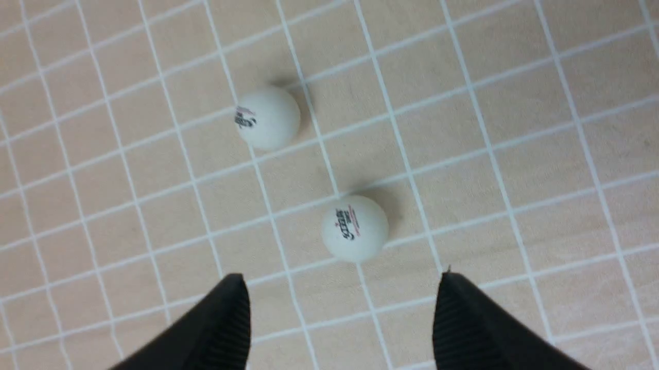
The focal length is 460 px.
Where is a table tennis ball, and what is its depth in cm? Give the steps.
Position in the image: (356, 225)
Edges: (322, 229), (388, 229)
Size in pixels = 388 - 322 = 66 px
Actual size ≈ 3.8 cm
Depth = focal length × actual size / size in pixels = 460 × 3.8 / 66 = 26.5 cm
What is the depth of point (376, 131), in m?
0.287
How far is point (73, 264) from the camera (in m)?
0.347
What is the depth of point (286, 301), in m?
0.306
